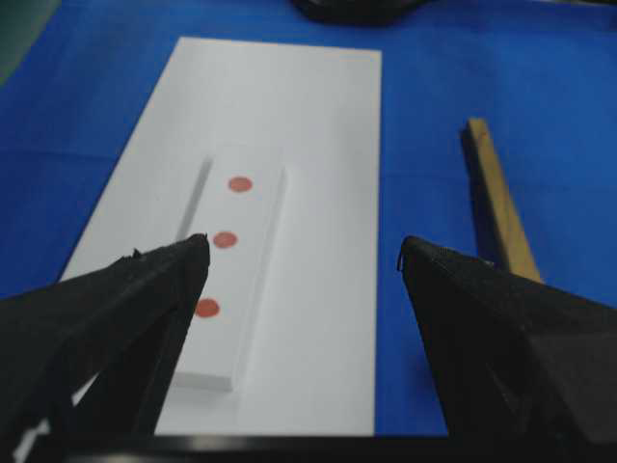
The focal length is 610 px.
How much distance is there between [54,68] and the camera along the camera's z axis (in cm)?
63.0

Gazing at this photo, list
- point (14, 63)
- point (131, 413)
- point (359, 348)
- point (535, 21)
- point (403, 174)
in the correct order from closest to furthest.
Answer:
1. point (131, 413)
2. point (359, 348)
3. point (403, 174)
4. point (14, 63)
5. point (535, 21)

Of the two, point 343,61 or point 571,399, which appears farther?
point 343,61

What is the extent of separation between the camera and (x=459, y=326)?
0.12m

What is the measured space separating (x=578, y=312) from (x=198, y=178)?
43.0 centimetres

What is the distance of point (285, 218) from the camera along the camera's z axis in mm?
477

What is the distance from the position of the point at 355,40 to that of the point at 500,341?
0.62 meters

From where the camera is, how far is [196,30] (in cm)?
69.1

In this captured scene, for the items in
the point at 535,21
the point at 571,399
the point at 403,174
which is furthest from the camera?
the point at 535,21

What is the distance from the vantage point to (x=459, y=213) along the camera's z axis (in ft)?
1.61

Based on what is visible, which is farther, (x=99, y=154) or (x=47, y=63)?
(x=47, y=63)

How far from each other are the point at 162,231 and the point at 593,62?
0.49m

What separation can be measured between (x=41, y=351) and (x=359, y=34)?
25.71 inches

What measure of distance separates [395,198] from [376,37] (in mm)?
265

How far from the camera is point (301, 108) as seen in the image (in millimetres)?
582

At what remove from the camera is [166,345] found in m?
0.14

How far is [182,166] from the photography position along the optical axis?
51.9 cm

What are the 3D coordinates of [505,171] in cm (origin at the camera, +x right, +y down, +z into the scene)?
(18.0, -5.0, 53.0)

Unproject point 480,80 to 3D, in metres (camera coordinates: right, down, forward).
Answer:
(0.187, -0.152, 0.629)

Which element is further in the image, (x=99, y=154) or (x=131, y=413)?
(x=99, y=154)

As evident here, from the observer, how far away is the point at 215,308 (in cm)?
38.8

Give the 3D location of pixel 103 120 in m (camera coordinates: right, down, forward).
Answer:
(-0.180, -0.101, 0.570)

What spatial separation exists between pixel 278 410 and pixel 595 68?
51.3cm
